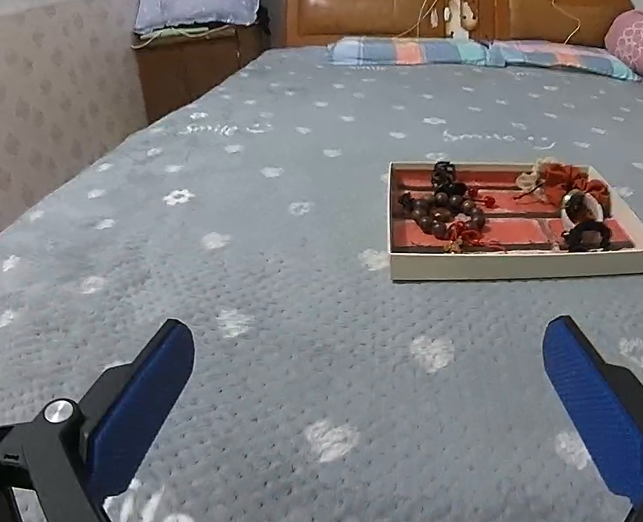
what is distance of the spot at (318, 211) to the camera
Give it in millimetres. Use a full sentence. The depth of the spot at (318, 211) is 584 millimetres.
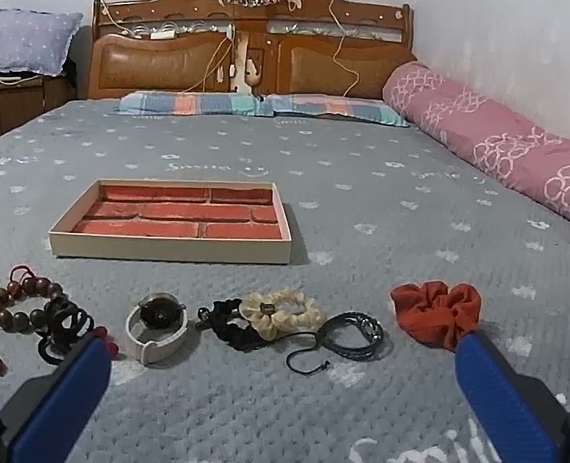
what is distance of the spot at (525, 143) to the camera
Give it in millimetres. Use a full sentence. The depth of the spot at (525, 143) is 1031 millimetres.
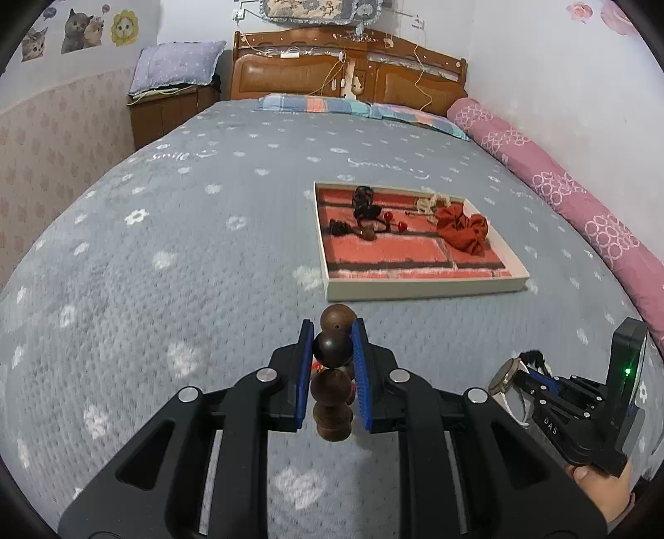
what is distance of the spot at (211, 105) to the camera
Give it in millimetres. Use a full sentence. The depth of the spot at (211, 105) is 1405 millimetres.
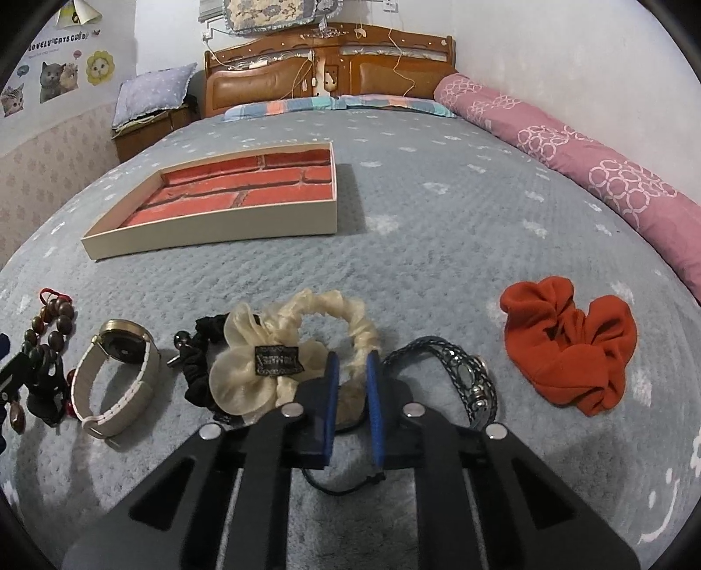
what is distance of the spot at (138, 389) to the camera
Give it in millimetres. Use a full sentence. The depth of the spot at (138, 389) is 110 millimetres.
